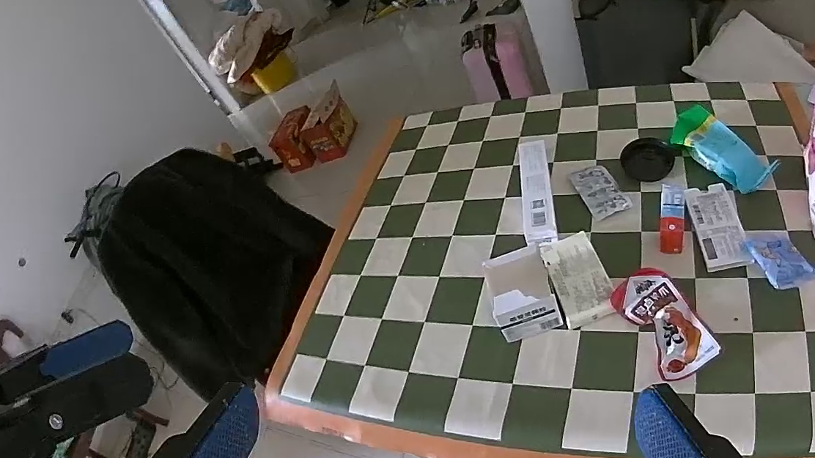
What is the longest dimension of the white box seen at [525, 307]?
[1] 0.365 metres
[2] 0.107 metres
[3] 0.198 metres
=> [2]
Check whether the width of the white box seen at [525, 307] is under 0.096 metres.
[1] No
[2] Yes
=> [2]
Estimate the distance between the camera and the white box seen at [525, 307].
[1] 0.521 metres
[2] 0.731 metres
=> [1]
